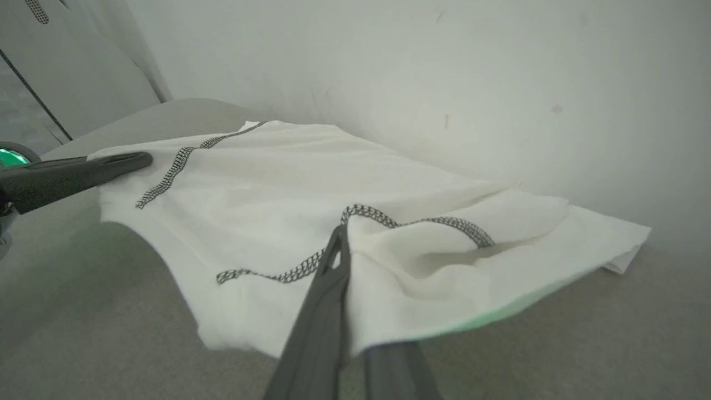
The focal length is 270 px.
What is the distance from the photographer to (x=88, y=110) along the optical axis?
787 millimetres

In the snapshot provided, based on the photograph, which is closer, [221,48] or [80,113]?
[221,48]

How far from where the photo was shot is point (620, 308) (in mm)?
154

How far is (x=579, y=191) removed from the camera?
336 mm

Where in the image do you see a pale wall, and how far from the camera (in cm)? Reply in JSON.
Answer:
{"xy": [389, 73], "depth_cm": 40.3}

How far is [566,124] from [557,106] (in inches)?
0.91

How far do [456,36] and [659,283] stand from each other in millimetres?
312

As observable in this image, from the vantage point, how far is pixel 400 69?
0.389m

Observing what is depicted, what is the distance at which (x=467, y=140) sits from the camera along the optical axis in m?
0.390

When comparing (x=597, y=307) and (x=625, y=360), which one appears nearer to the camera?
(x=625, y=360)

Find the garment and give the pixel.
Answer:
(266,189)

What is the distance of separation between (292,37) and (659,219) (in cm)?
58.6

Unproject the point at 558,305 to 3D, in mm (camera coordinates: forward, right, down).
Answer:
(160, 120, 51)

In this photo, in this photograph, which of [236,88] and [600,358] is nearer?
[600,358]

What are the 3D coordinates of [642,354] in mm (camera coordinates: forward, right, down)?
(133, 147, 70)

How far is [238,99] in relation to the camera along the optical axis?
2.267ft

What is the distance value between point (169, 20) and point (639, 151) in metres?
0.971

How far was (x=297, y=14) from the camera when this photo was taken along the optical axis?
438mm

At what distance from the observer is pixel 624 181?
0.986 ft
